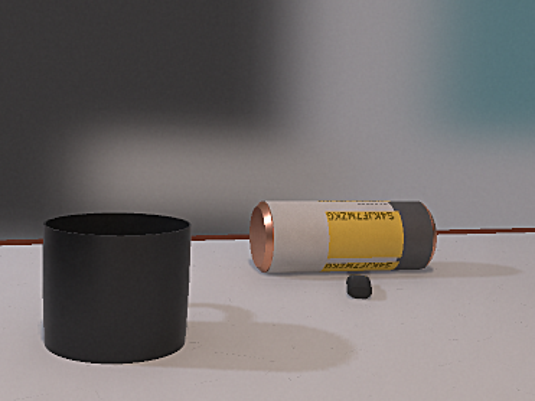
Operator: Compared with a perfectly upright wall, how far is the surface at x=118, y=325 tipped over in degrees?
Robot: About 2 deg
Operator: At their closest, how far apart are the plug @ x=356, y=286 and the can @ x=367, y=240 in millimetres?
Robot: About 21mm
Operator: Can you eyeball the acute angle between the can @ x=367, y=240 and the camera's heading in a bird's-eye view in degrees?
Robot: About 73 deg
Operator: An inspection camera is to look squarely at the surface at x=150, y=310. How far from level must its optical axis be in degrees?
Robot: About 2 deg
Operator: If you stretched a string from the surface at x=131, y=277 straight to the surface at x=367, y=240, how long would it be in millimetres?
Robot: About 249mm
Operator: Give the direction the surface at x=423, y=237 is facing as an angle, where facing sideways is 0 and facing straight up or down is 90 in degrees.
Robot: About 7 deg
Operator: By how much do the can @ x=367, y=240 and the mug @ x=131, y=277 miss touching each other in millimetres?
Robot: About 115mm
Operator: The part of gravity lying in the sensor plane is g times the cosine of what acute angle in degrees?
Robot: About 7 deg
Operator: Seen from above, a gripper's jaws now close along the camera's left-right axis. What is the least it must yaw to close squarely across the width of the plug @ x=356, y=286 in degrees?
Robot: About 5 deg
